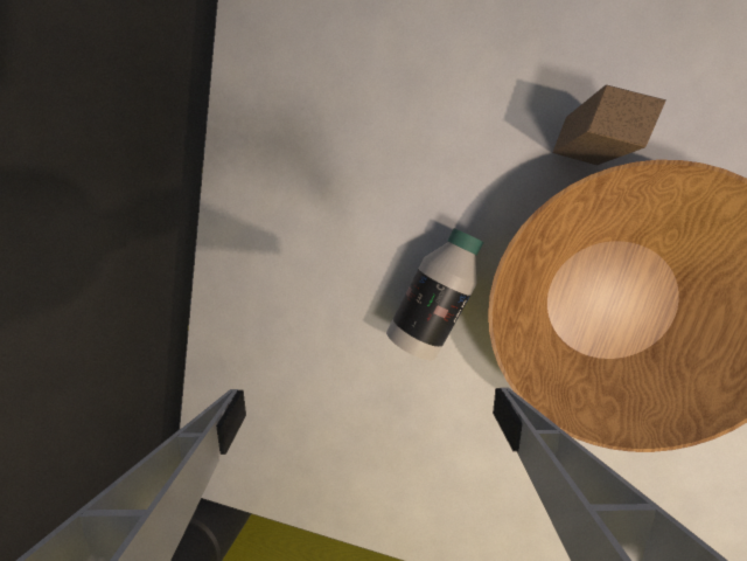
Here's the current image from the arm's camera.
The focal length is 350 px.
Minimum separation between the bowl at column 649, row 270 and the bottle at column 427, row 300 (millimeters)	20
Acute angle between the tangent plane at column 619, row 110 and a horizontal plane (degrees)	0
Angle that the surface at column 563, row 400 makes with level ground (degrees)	42
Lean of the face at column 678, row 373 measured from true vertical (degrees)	51
